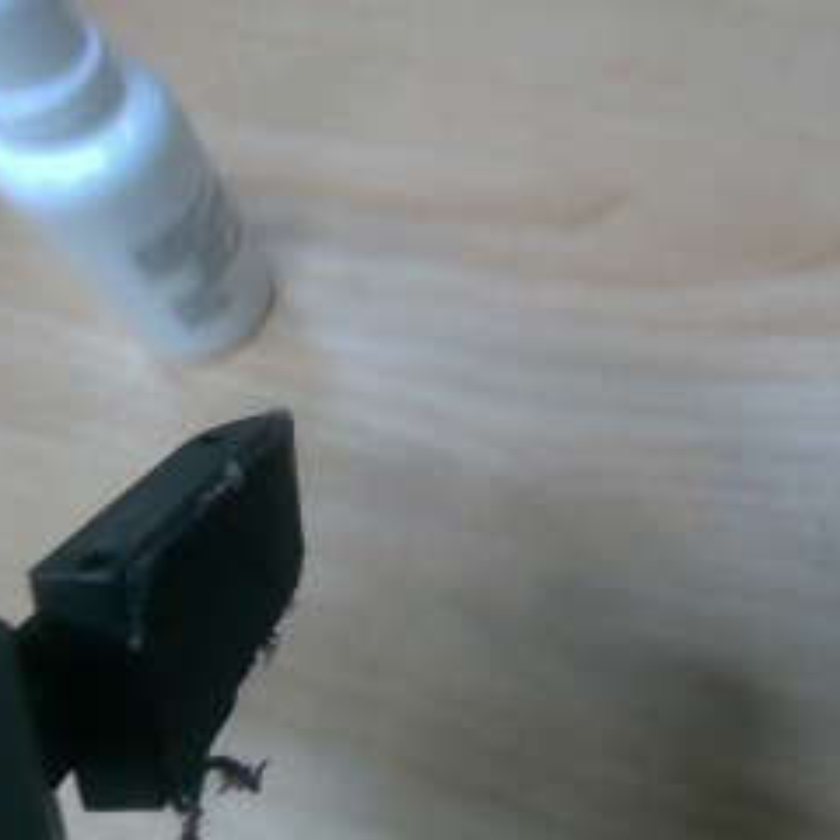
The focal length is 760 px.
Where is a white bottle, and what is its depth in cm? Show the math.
Location: (92, 159)
Edge pixels: (30, 216), (163, 82)
Size in pixels = √((163 − 30)² + (216 − 82)²) = 189 px
Actual size ≈ 2.8 cm
Depth = focal length × actual size / size in pixels = 760 × 2.8 / 189 = 11.3 cm
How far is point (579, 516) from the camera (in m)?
0.141
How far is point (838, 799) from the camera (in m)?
0.120
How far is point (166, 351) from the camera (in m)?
0.153
